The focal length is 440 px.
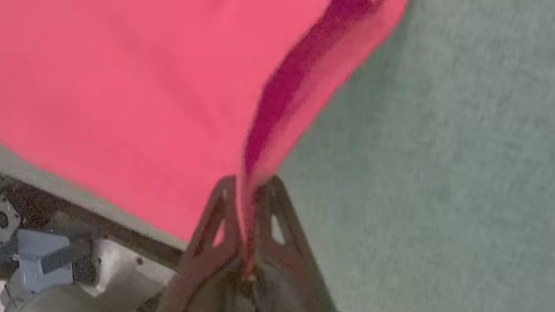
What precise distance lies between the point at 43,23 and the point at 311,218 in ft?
0.499

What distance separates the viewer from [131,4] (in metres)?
0.183

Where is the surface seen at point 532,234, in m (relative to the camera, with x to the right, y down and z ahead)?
(0.089, 0.027, 0.160)

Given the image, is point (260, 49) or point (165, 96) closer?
point (260, 49)

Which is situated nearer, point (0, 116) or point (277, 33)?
point (277, 33)

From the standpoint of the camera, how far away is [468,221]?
16.7cm

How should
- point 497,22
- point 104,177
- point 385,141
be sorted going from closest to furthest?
1. point 497,22
2. point 385,141
3. point 104,177

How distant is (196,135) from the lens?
0.598 ft

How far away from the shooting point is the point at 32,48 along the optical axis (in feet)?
0.667

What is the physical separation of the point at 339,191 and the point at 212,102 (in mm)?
63

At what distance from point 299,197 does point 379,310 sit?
60 millimetres

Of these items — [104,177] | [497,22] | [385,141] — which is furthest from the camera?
[104,177]

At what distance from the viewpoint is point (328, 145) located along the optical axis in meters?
0.179

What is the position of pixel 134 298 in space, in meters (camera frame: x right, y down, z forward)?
(-0.156, 0.156, 0.474)

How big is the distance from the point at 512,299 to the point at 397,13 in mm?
113

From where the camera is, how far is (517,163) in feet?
0.510

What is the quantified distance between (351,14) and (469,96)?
4.9cm

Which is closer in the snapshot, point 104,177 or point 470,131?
point 470,131

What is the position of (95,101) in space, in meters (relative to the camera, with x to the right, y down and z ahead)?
(-0.084, -0.025, 0.199)

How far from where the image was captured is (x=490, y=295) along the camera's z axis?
0.569 feet

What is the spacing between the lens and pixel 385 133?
16.9 cm

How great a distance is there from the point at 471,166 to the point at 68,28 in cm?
17.8

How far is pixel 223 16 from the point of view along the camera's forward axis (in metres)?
0.169
